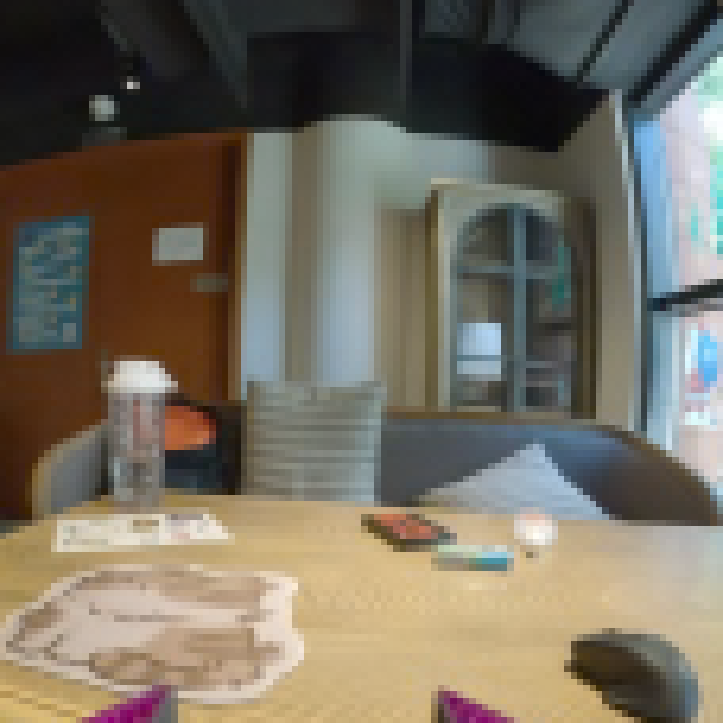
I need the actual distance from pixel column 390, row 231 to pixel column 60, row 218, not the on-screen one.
Roughly 2.09m in a straight line.
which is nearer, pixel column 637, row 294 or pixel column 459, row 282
Pixel column 637, row 294, it seems.
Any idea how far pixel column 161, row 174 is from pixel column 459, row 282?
Looks like 1.94m.
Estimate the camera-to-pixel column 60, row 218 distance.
Somewhere near 3.19m.
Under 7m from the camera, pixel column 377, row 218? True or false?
True.
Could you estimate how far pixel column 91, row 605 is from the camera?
0.40m.
